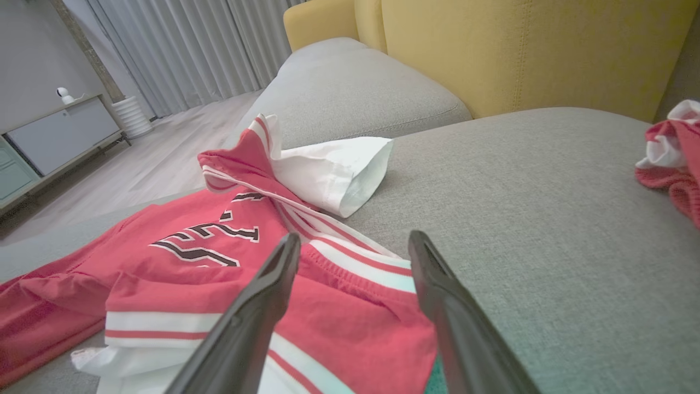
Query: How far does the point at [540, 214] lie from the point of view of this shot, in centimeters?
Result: I'd say 18.4 cm.
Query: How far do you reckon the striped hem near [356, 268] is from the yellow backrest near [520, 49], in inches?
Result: Somewhere around 18.3 in.
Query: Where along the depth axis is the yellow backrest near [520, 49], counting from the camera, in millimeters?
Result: 407 mm, roughly.
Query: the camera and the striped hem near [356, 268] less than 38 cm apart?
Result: Yes
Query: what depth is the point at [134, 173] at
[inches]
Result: Roughly 70.2 in from the viewpoint.
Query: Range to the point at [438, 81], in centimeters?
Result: It's roughly 69.1 cm from the lens.
